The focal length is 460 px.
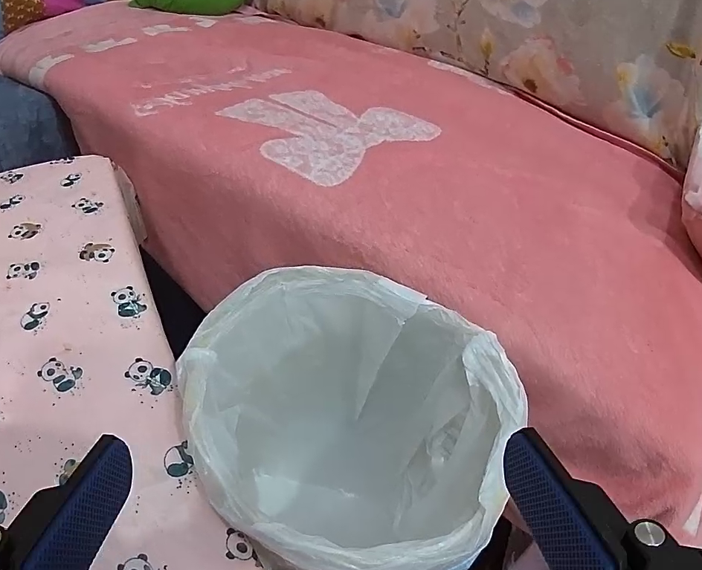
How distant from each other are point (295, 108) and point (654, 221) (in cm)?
53.7

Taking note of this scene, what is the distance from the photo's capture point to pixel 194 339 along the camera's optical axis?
0.309 meters

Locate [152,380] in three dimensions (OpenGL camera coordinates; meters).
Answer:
(-0.141, -0.067, -0.302)

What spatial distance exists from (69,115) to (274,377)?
598 millimetres

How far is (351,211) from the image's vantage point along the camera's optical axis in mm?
434

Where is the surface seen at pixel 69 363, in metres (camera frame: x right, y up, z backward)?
(-0.208, -0.056, -0.293)

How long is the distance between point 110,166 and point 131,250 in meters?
0.188

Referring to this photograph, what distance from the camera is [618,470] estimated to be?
1.084 ft

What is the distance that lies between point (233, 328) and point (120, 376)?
9.4 cm

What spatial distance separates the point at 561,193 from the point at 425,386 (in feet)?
1.086

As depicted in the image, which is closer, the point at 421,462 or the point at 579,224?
the point at 421,462

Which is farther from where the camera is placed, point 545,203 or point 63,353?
point 545,203

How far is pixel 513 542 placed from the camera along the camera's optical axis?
0.481 metres

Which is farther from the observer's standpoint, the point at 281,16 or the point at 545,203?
the point at 281,16

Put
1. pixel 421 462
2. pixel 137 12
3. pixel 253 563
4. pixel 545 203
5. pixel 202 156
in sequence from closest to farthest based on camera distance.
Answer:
pixel 253 563
pixel 421 462
pixel 202 156
pixel 545 203
pixel 137 12

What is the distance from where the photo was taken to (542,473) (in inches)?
3.59

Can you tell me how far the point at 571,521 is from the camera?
0.077 metres

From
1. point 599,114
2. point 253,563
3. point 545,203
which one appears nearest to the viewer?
point 253,563

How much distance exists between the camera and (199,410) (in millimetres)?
274

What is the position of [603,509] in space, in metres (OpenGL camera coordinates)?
(0.052, -0.044, -0.076)

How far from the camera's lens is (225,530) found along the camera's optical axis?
0.237 meters

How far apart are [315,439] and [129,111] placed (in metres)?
0.483

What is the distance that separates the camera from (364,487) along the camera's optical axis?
0.457 metres
